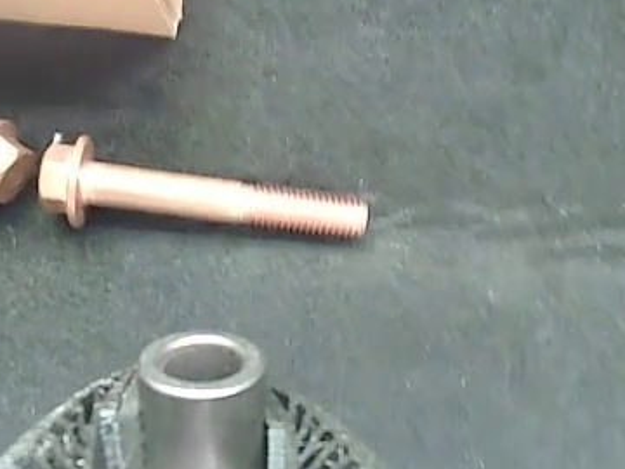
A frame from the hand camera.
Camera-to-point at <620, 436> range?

About 0.195 m

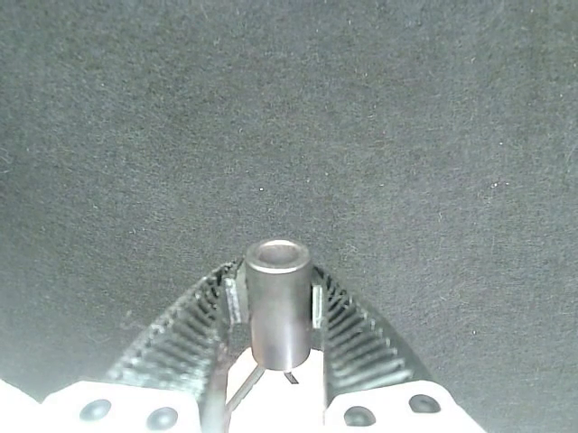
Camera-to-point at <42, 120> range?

About 0.180 m

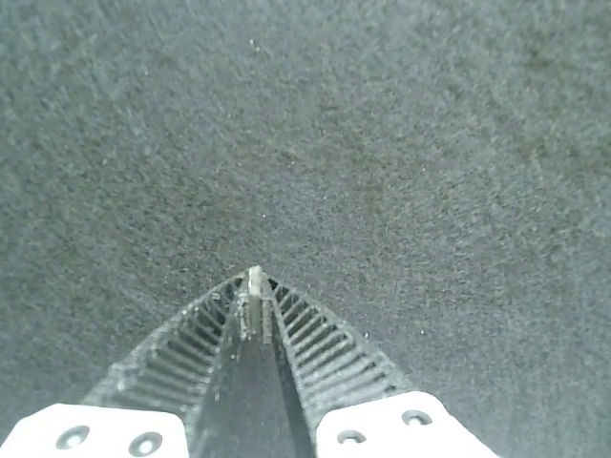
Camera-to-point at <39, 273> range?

About 0.119 m

